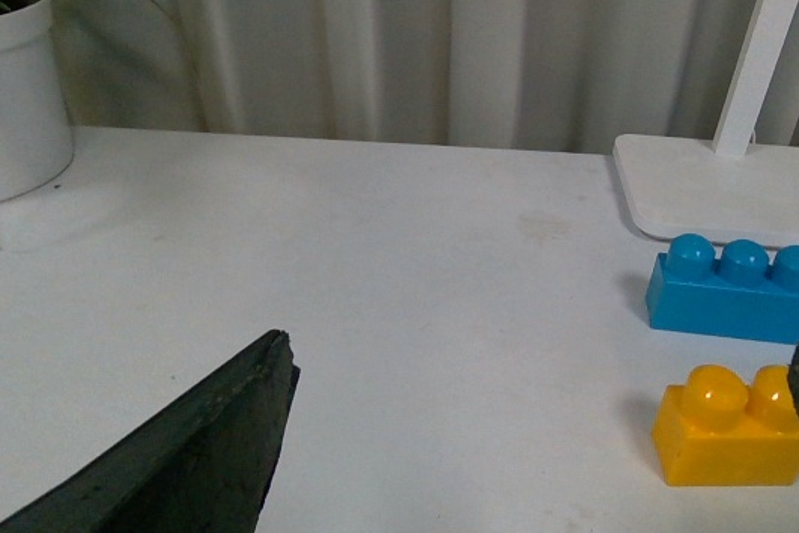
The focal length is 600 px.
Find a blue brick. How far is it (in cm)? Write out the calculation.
Position in the image: (736, 292)
Edge pixels: (730, 336), (741, 240)
Size in pixels = √((741 − 730)² + (336 − 240)²) = 97 px
Physical size ≈ 6.3 cm
Distance from the camera = focal length × physical size ÷ size in pixels = 600 × 6.3 ÷ 97 = 39.0 cm
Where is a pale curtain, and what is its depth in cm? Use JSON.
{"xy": [452, 8], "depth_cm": 60.3}
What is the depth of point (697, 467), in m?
0.28
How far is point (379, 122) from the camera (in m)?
0.65
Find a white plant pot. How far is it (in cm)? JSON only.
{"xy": [29, 91], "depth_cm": 47.3}
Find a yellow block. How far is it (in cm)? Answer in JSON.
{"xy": [732, 431], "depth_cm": 27.3}
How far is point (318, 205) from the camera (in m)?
0.51
